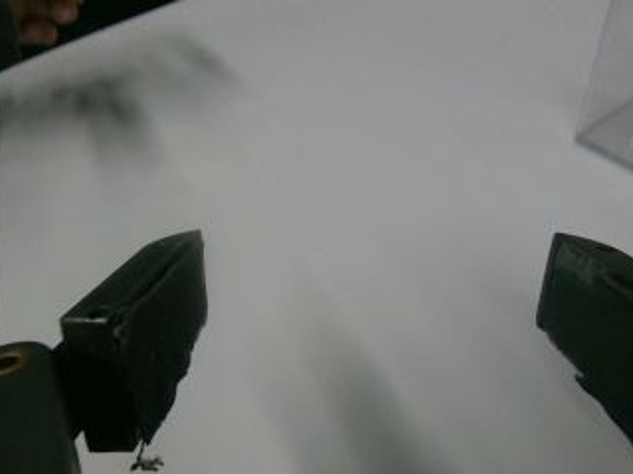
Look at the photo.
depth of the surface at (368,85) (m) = 0.305
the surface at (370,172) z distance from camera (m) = 0.245
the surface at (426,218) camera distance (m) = 0.214
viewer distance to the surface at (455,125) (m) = 0.256
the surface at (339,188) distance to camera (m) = 0.241
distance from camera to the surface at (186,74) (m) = 0.379
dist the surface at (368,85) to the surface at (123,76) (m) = 0.242
